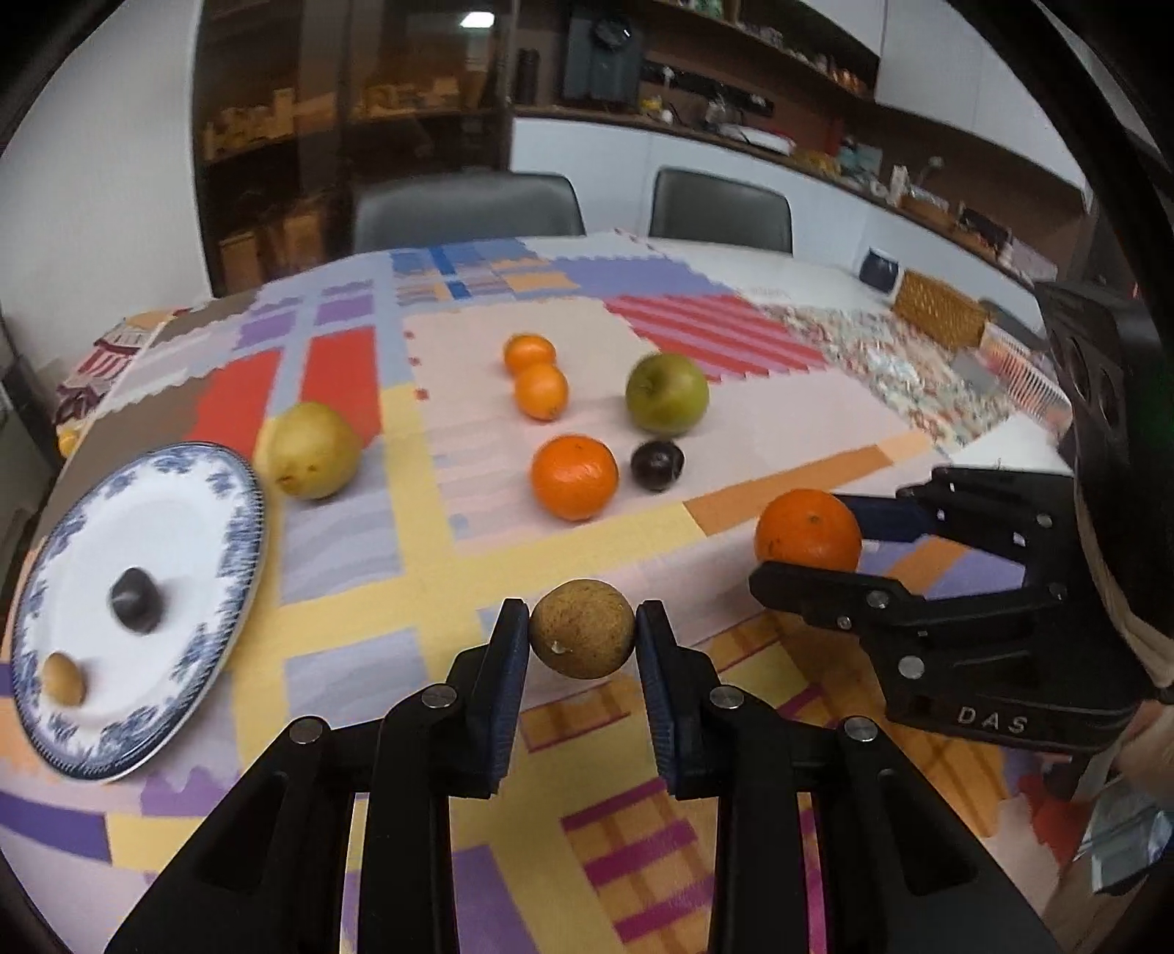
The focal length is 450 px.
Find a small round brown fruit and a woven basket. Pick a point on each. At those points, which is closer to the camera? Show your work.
Small round brown fruit: pixel (585, 624), depth ≈ 10.7 cm
Woven basket: pixel (927, 303), depth ≈ 56.2 cm
Depths: 10.7 < 56.2
Closer: small round brown fruit
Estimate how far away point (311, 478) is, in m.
0.180
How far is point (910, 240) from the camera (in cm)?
122.8
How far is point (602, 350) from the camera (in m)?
0.336
